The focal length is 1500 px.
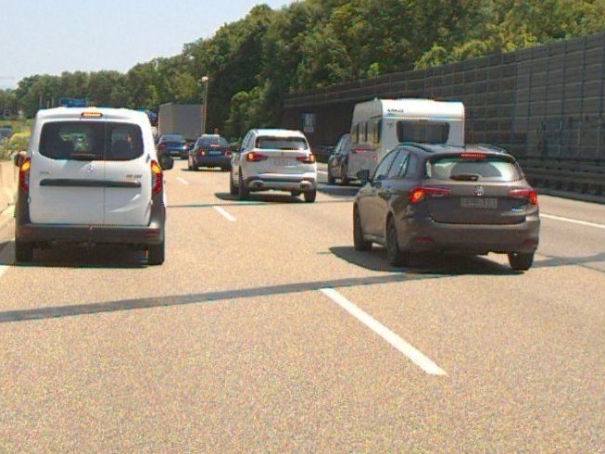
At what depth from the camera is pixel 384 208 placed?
64.5 feet

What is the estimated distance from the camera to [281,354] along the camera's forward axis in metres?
10.5

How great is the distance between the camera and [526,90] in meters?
57.3

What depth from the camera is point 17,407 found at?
329 inches

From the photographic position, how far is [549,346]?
37.3ft

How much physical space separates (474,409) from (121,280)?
7.65 meters

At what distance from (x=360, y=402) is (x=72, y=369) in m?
2.06

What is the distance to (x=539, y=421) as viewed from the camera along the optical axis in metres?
8.45

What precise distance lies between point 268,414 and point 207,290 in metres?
6.77

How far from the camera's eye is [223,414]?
8.25 m

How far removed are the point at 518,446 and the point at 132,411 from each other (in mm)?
2149

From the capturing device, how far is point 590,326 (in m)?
12.7

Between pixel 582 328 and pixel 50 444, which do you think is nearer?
pixel 50 444

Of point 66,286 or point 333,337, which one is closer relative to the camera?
point 333,337

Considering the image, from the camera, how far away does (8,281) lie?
15280 millimetres

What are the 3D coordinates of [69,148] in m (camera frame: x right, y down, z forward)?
(-2.60, -0.83, 16.49)

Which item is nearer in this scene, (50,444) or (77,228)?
(50,444)

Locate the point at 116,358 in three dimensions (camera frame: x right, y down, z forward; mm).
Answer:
(-1279, 856, 10280)

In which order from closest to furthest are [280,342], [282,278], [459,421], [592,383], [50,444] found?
[50,444] → [459,421] → [592,383] → [280,342] → [282,278]

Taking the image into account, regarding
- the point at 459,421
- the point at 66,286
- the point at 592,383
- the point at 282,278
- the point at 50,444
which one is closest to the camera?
the point at 50,444

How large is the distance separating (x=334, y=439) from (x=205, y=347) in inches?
130

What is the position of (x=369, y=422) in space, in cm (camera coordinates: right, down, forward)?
(36, 100, 825)

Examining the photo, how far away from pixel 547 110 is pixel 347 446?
158 feet
